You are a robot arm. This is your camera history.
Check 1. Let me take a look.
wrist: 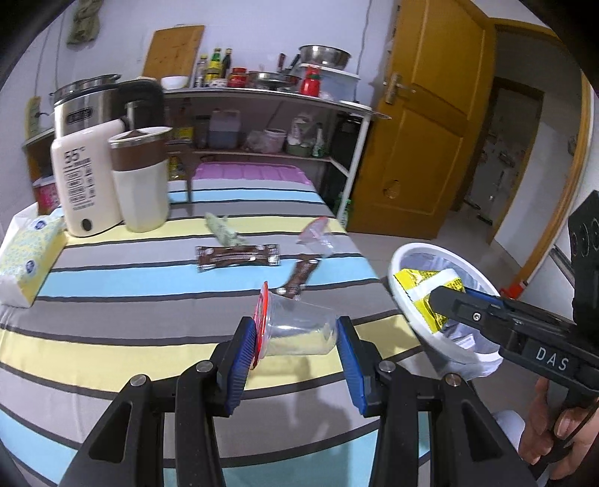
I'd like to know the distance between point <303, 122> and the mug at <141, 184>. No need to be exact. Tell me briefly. About 96 centimeters apart.
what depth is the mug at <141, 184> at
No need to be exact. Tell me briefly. About 23 centimeters.
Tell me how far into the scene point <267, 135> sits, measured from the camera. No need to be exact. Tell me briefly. About 105 centimeters.
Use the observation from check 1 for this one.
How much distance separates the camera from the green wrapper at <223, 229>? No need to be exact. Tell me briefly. Looks like 27 centimeters.
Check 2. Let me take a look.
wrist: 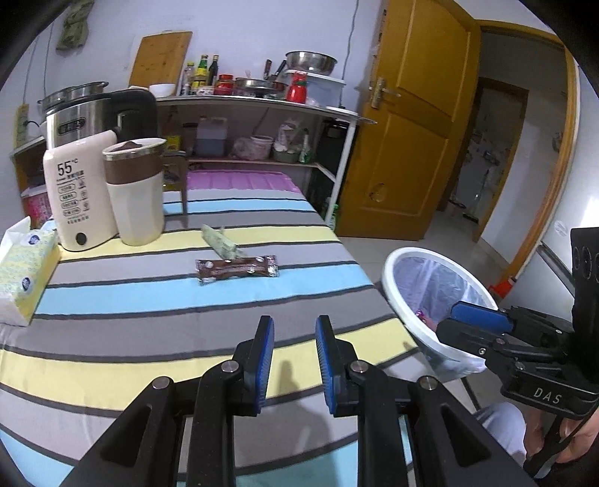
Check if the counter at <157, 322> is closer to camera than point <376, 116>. Yes.
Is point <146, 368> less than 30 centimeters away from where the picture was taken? Yes.
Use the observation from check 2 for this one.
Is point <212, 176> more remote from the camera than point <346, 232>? No.
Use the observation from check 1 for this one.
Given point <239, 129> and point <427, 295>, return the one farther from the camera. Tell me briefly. I'd go with point <239, 129>.
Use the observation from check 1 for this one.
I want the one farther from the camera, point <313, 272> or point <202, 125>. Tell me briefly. Point <202, 125>, I'd say.
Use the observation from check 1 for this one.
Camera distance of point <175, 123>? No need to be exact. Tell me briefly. 89 centimeters or so.
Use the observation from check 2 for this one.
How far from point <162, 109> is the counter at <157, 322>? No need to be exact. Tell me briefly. approx 115 centimeters
